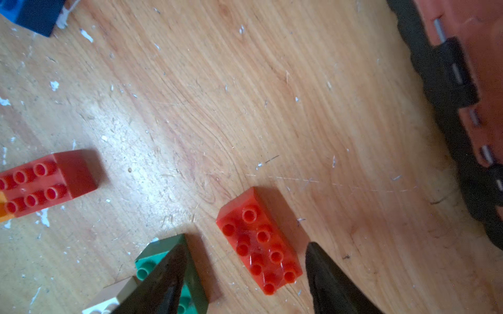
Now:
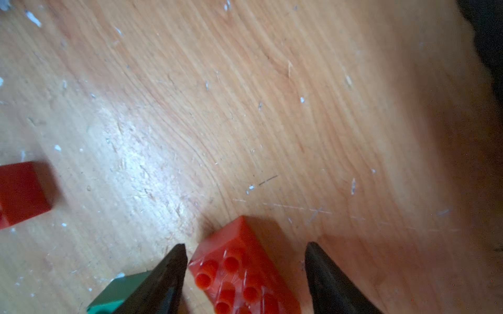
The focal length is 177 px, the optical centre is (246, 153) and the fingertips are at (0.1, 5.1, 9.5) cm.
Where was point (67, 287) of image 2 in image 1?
[109, 253]
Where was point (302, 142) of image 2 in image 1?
[296, 130]
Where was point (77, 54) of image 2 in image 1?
[123, 64]
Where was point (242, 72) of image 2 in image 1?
[253, 78]
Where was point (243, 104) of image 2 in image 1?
[253, 102]
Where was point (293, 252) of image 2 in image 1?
[291, 212]
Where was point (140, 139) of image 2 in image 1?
[173, 129]
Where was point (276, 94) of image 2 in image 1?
[277, 95]
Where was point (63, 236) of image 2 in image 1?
[107, 210]
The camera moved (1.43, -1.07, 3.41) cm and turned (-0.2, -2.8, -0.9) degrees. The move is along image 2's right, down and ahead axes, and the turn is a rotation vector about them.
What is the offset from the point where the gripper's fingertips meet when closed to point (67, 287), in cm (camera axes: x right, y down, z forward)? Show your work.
Same point in image 1: (109, 253)
Lens distortion: small
Without the rotation = (109, 253) rotated by (0.2, 2.8, 0.9) degrees = (121, 247)
Shift in x = 121 - 67 = 54 px
Pixels from centre = 121 - 246 = -125 px
Depth = (focal length * move right - pixels from centre * move ahead) / shift = (177 * 1.43 - (-125) * 3.41) / 54 = (253.11 - (-426.25)) / 54 = 679.36 / 54 = 12.6 cm
Right of the camera ≈ -12.8 cm
Down from the camera ≈ 9.0 cm
From the fingertips = (right, down, depth) - fingertips = (-12.8, 9.0, 12.6) - (0.1, 5.1, 9.5) = (-12.9, 3.9, 3.1) cm
Between the fingers? no
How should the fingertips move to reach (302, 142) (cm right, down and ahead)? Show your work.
Same point in image 1: (296, 130)
Lens distortion: small
Without the rotation = (296, 130) rotated by (0.2, 2.8, 0.9) degrees = (306, 130)
Shift in y = 130 - 142 = -12 px
Pixels from centre = 130 - 153 = -23 px
Depth = (focal length * move down - pixels from centre * move ahead) / shift = (177 * (-1.07) - (-23) * 3.41) / (-12) = (-189.39 - (-78.43)) / (-12) = -110.96 / (-12) = 9.2 cm
Right of the camera = (x - centre x) * depth / focal length = (302 - 246) * 9.2 / 177 = 2.9 cm
Down from the camera = (y - centre y) * depth / focal length = (142 - 153) * 9.2 / 177 = -0.6 cm
From the fingertips = (right, down, depth) - fingertips = (2.9, -0.6, 9.2) - (0.1, 5.1, 9.5) = (2.8, -5.7, -0.3) cm
Between the fingers? no
